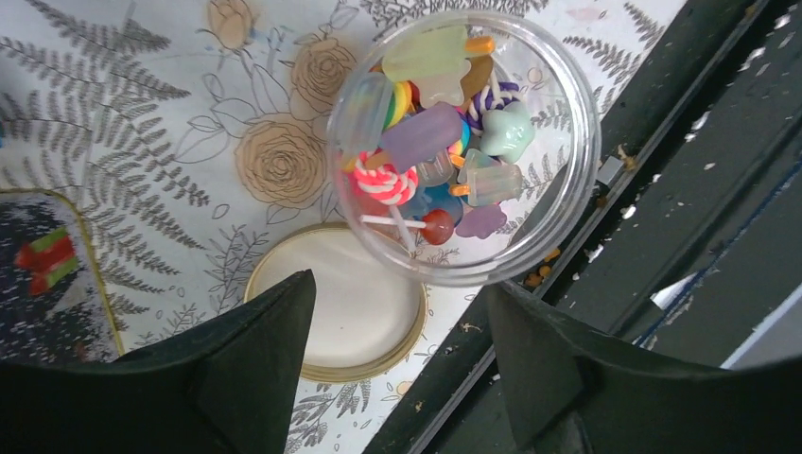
Tell me how much farther the gripper must advance to line up with the floral cloth located at x=168, y=95. Use a full sentence.

Looking down the gripper's axis, the fingertips are behind the floral cloth located at x=168, y=95 by 6 cm.

Does the floral cloth located at x=168, y=95 appear on the right-hand side relative to the gripper?

Nope

